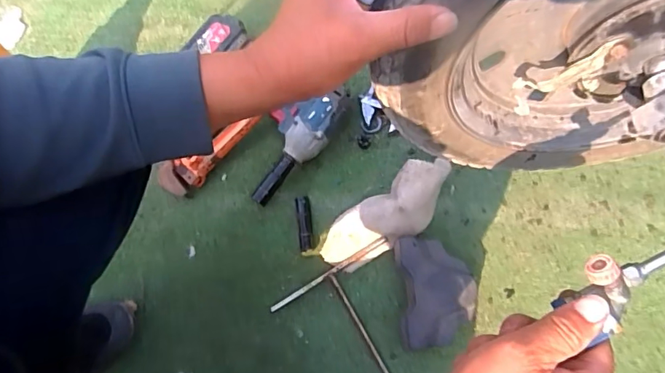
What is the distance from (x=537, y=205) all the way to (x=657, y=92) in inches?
13.00

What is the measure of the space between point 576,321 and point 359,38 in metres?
0.217

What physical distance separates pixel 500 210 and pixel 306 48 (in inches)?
18.13

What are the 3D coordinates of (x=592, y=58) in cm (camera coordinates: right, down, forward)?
(19.9, -9.8, 36.1)

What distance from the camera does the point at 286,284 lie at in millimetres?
650

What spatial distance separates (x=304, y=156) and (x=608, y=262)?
45.3cm

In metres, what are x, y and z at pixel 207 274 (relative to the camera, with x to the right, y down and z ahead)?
(-0.178, 0.125, 0.672)

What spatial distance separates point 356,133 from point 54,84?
48.1cm

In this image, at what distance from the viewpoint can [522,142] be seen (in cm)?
51.1

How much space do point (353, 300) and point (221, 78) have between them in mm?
395

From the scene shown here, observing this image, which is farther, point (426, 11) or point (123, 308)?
point (123, 308)

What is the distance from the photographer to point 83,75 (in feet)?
1.047

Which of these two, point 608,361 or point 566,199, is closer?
point 608,361

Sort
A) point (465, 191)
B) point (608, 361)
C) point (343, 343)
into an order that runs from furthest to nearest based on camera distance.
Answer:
point (465, 191), point (343, 343), point (608, 361)

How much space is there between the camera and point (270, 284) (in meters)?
0.653

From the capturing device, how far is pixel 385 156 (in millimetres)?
710

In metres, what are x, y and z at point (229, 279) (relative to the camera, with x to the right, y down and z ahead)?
(-0.145, 0.131, 0.666)

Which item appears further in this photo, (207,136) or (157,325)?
(157,325)

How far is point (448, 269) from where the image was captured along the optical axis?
595 millimetres

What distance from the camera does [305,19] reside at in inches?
12.16

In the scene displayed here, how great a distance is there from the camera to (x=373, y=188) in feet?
2.268

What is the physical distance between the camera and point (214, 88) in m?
0.330

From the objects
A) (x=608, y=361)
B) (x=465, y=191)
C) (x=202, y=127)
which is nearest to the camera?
(x=608, y=361)
